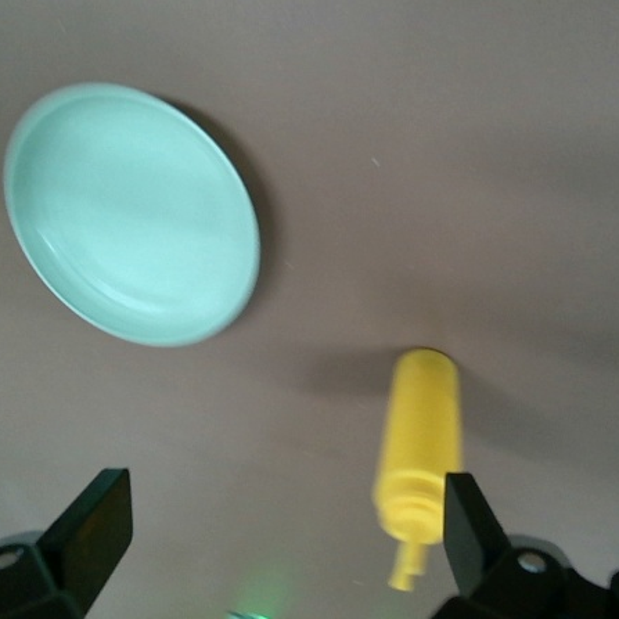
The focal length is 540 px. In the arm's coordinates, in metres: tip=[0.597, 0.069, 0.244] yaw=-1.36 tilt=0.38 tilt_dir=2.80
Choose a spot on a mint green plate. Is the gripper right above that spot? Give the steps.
Mint green plate: pixel (133, 213)
Going straight down, the gripper lands at: (380, 227)
Offset right in the picture ≈ -0.189 m
Offset up in the picture ≈ 0.002 m
Picture right, in the arm's axes = (cos(yaw), sin(yaw)) = (cos(-1.36), sin(-1.36)) = (0.209, -0.978)
Picture up, in the arm's axes = (-sin(yaw), cos(yaw)) = (0.978, 0.209)
Move = offset right × picture right + offset up × picture up = -0.189 × (0.209, -0.978) + 0.002 × (0.978, 0.209) = (-0.038, 0.185) m
New position = tip + move = (0.597, 0.069) + (-0.038, 0.185) = (0.559, 0.254) m
Distance to move = √((-0.038)² + 0.185²) = 0.189 m
Lined up (within 0.02 m)? 0.189 ≥ 0.02, so no
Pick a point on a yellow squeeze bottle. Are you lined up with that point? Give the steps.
Yellow squeeze bottle: pixel (423, 431)
Going straight down, the gripper lands at: (380, 227)
Offset right in the picture ≈ 0.040 m
Offset up in the picture ≈ -0.100 m
Picture right, in the arm's axes = (cos(yaw), sin(yaw)) = (cos(-1.36), sin(-1.36)) = (0.209, -0.978)
Picture up, in the arm's axes = (-sin(yaw), cos(yaw)) = (0.978, 0.209)
Move = offset right × picture right + offset up × picture up = 0.040 × (0.209, -0.978) + (-0.100) × (0.978, 0.209) = (-0.089, -0.060) m
New position = tip + move = (0.597, 0.069) + (-0.089, -0.060) = (0.508, 0.009) m
Distance to move = √((-0.089)² + (-0.060)²) = 0.107 m
Lined up (within 0.02 m)? 0.107 ≥ 0.02, so no
